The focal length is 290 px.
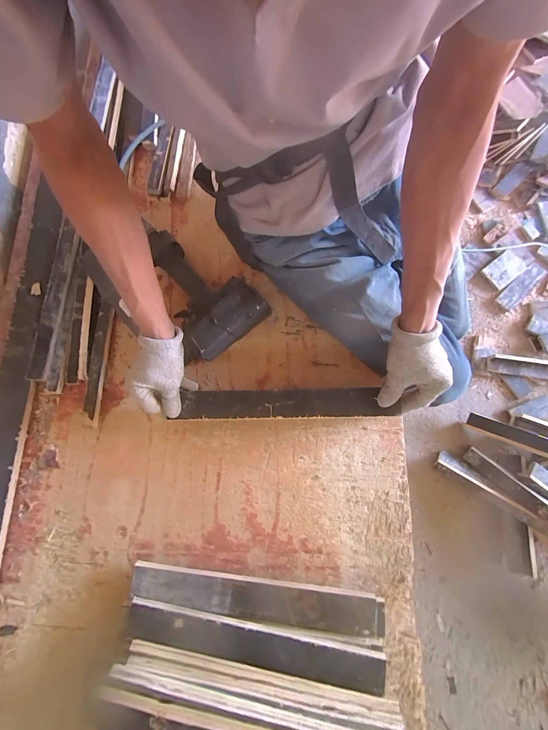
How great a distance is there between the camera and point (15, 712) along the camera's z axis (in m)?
0.437

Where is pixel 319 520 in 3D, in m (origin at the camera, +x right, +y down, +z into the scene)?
(0.075, 0.257, 0.494)

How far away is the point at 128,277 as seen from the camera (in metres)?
0.367

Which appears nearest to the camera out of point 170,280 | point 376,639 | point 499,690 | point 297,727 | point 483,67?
point 483,67

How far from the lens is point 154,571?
445 mm

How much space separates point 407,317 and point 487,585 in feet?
3.827

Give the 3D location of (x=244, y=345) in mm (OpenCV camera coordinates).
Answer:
(-59, -40, 556)

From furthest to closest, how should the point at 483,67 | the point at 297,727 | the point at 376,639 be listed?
the point at 376,639, the point at 297,727, the point at 483,67

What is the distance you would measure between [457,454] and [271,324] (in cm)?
96.4

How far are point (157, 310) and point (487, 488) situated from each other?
1.195m

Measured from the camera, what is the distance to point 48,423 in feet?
1.709

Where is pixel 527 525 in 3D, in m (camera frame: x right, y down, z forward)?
(0.837, 0.528, 1.001)

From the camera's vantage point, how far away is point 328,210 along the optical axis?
0.406 metres

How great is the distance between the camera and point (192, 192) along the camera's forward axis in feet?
2.030

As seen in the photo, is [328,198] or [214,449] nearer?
[328,198]

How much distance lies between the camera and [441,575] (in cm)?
104.2

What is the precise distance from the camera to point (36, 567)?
1.574 ft

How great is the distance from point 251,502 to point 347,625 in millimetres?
216

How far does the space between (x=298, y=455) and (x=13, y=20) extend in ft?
1.782

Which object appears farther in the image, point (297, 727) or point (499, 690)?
point (499, 690)

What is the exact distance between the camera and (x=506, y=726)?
92.7 centimetres

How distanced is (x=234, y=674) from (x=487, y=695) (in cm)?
108.5

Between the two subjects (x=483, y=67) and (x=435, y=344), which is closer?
(x=483, y=67)
